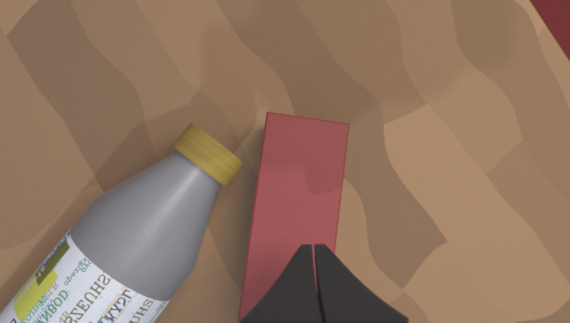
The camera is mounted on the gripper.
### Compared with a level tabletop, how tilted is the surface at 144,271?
Roughly 28°

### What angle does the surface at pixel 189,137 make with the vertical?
Roughly 52°

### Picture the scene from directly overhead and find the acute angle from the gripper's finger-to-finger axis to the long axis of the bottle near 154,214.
Roughly 52°

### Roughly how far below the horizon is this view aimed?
Roughly 83°

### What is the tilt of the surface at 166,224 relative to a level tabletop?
Roughly 28°

